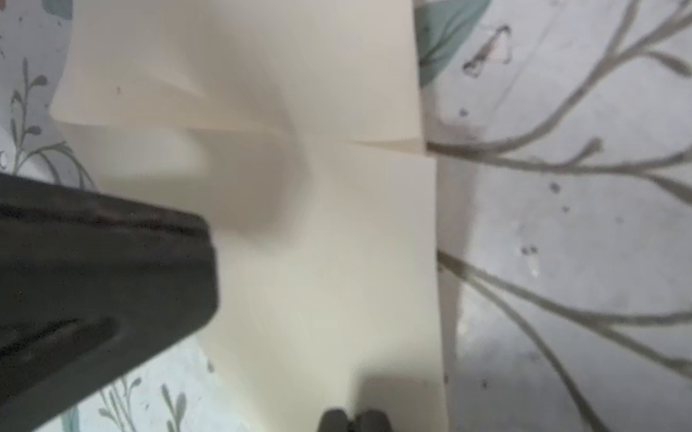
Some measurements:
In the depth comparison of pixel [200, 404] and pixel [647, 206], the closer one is pixel [647, 206].
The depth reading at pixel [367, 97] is 9.2 cm.
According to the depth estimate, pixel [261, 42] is 10.1 cm from the camera.
